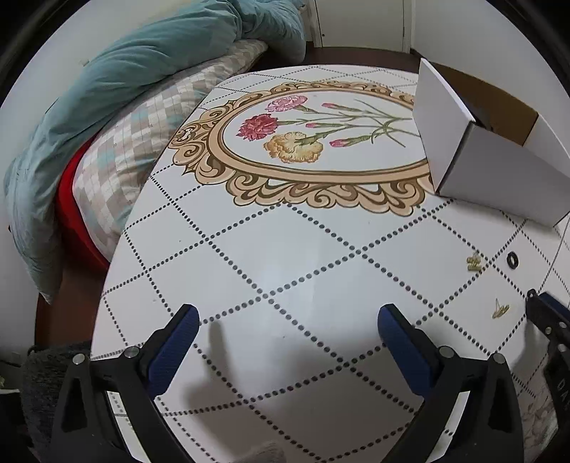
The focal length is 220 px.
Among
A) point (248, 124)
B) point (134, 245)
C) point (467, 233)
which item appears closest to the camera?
point (467, 233)

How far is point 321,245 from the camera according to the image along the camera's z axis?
137 millimetres

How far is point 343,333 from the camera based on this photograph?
0.369 ft

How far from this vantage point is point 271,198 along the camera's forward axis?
16.0 cm

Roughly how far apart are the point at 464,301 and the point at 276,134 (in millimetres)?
209

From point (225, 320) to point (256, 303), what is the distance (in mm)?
23

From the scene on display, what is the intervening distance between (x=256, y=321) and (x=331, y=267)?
0.181 feet

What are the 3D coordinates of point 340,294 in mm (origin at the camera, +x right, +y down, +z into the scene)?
(31, 30, 122)

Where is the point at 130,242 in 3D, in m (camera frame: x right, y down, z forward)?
(-0.148, 0.000, 0.170)

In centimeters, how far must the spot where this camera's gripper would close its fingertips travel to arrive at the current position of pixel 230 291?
3.6

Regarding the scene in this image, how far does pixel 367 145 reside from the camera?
169 mm

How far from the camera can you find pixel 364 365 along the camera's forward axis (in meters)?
0.10

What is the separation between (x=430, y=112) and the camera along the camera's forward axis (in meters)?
0.13

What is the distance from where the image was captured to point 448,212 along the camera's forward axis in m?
0.13

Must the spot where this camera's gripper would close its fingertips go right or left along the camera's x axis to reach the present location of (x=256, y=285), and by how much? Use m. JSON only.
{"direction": "left", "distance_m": 0.019}

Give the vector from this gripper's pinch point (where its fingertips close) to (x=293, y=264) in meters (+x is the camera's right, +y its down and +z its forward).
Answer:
(0.004, -0.021, 0.005)

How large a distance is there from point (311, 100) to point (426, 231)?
7.45 inches

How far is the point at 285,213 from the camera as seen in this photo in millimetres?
152

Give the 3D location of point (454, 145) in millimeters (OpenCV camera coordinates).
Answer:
(106, -62, 98)

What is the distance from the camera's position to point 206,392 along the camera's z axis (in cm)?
10.8

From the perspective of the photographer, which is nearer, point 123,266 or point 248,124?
point 123,266

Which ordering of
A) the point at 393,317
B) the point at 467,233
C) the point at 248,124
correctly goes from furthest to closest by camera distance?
the point at 248,124, the point at 467,233, the point at 393,317

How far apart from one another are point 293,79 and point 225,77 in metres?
0.22

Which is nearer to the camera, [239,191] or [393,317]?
[393,317]

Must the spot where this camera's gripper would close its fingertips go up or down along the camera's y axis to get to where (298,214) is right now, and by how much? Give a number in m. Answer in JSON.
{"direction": "up", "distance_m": 0.054}

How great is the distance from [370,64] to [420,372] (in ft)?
6.11

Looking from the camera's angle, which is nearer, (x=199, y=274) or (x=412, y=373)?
(x=412, y=373)
